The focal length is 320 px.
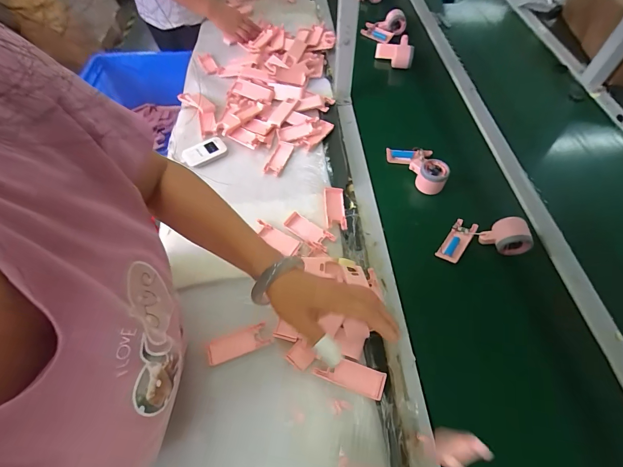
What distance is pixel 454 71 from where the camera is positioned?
0.913 m

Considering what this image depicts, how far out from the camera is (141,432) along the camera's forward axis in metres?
0.254

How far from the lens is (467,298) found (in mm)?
705

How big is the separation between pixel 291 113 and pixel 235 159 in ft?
0.604

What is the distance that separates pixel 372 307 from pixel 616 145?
0.867m

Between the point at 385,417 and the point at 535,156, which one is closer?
the point at 385,417

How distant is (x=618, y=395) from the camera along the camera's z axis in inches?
22.15

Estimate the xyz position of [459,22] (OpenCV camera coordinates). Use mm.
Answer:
(567, -809, 1235)

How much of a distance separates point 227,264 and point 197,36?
95.5 cm

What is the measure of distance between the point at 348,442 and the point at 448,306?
1.308ft

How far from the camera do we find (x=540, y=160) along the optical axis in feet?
3.038

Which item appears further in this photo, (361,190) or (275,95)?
(275,95)

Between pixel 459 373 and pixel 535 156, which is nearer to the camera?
pixel 459 373

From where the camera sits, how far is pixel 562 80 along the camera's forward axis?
89.8 centimetres

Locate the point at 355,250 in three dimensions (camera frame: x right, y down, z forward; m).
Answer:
(0.084, 0.033, 0.617)

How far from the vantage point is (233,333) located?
1.735 ft

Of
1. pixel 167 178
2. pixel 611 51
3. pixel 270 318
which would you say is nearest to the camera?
pixel 167 178

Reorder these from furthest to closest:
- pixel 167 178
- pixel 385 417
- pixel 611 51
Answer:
pixel 611 51, pixel 385 417, pixel 167 178

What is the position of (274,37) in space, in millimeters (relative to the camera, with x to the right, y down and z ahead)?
(-109, -583, 960)

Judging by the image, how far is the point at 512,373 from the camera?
66.7 cm

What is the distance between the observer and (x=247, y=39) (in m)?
0.986

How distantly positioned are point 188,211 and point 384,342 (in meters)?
0.358

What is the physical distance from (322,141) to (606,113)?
73.2 cm
